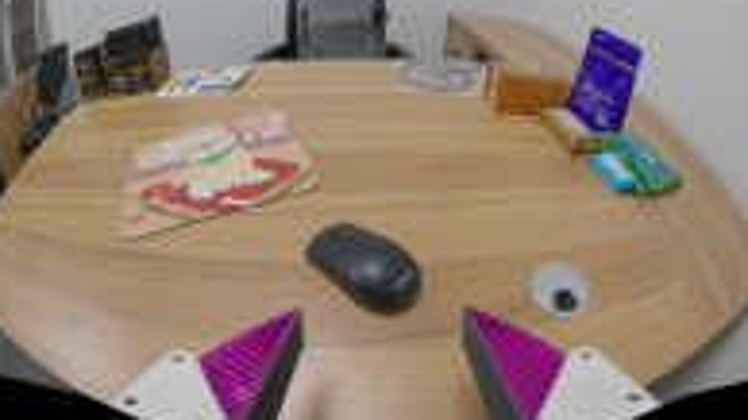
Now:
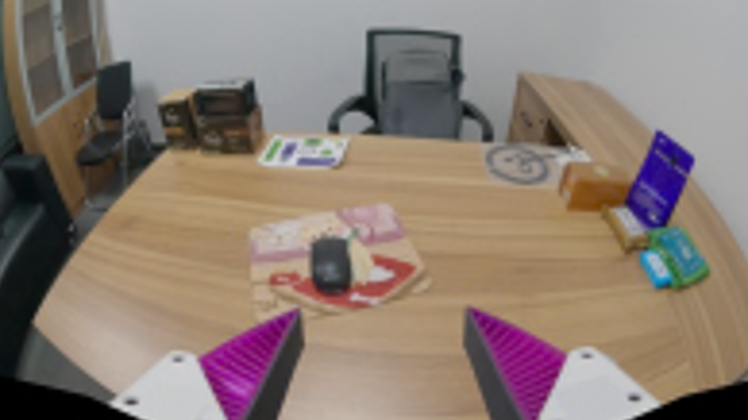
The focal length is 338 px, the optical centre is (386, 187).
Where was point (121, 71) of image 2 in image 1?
[57, 53]
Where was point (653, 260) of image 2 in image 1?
[609, 161]
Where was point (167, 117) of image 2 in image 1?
[81, 66]
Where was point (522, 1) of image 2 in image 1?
out of view
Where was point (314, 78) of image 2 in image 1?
[240, 38]
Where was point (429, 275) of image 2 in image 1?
[317, 173]
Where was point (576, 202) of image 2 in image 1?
[504, 104]
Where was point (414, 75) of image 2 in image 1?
[335, 17]
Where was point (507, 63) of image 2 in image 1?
[438, 10]
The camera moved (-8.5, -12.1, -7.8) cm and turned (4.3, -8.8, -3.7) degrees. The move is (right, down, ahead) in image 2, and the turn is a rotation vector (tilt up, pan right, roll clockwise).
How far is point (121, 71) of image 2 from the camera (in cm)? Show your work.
Same point in image 1: (57, 53)
Lens distortion: too large to triangulate
Estimated depth ≈ 157.5 cm
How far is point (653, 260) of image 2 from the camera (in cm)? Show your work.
Same point in image 1: (609, 161)
Lens distortion: too large to triangulate
Estimated depth ≈ 46.8 cm
